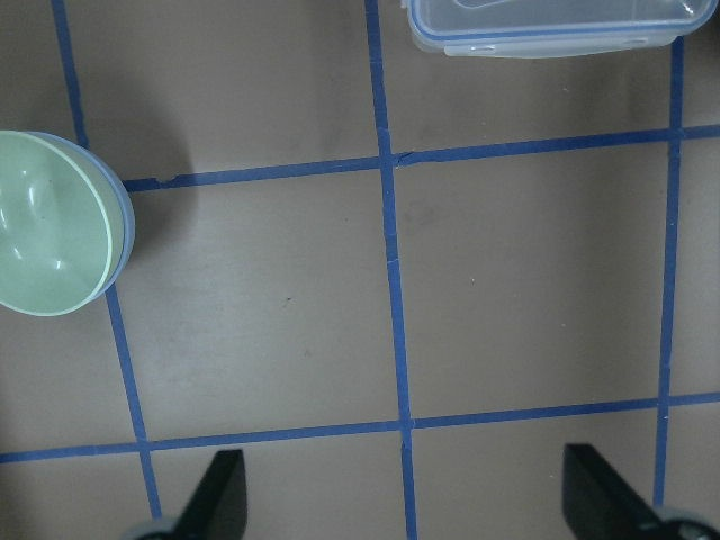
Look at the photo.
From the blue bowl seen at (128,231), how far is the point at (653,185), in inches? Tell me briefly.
Straight-line distance, the blue bowl seen at (128,231) to the point at (653,185): 16.7 in.

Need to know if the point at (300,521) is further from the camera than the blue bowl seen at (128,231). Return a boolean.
true

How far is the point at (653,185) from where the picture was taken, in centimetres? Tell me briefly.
From the viewpoint of this photo, the point at (653,185) is 43.7 cm away.

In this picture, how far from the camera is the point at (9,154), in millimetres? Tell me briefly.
In camera coordinates, the point at (9,154) has a depth of 387 mm.

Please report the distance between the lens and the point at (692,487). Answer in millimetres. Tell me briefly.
Looking through the camera, the point at (692,487) is about 502 mm away.

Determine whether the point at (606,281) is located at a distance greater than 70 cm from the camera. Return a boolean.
false

